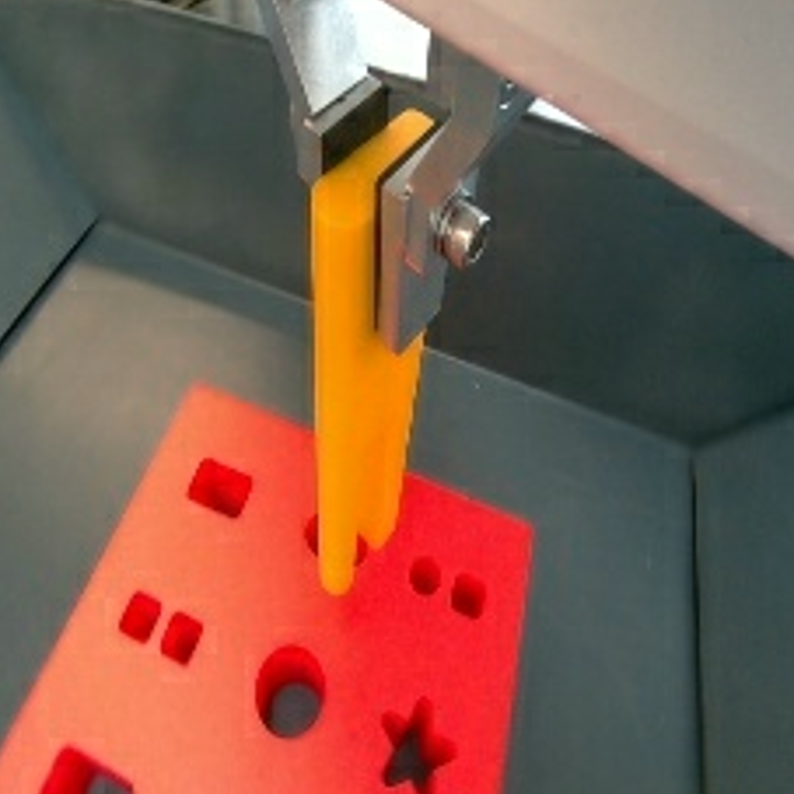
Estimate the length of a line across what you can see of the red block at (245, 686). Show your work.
True size ≈ 22.8 cm
Endpoints: (73, 613), (498, 793)
Size in pixels = √((498 − 73)² + (793 − 613)²) = 462 px
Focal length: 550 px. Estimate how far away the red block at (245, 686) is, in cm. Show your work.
Distance from the camera = focal length × true size ÷ size in pixels = 550 × 22.8 ÷ 462 = 27.1 cm
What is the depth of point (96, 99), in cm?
44.1
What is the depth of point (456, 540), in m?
0.321
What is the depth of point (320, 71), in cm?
12.0
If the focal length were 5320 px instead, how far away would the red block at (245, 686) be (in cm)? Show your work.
Distance from the camera = focal length × true size ÷ size in pixels = 5320 × 22.8 ÷ 462 = 262.5 cm
